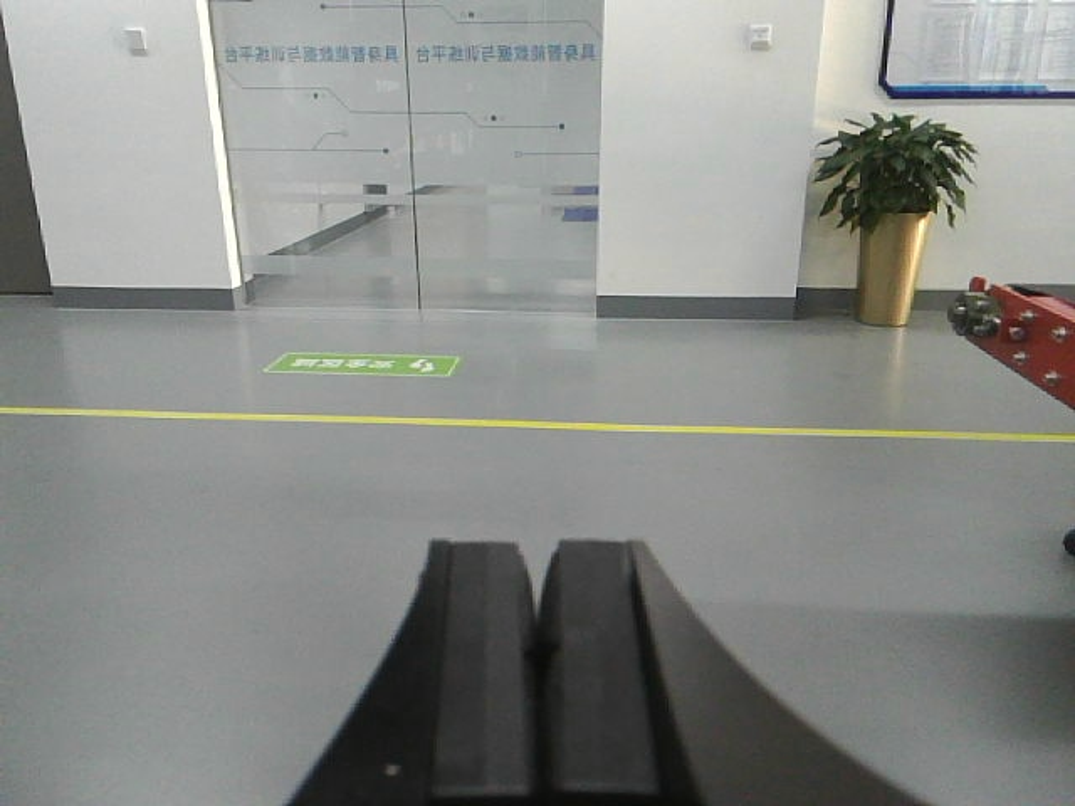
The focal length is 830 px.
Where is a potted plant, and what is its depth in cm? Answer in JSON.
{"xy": [897, 172], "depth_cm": 341.7}
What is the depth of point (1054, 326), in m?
0.97
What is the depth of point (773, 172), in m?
3.64
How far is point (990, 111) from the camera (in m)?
3.68
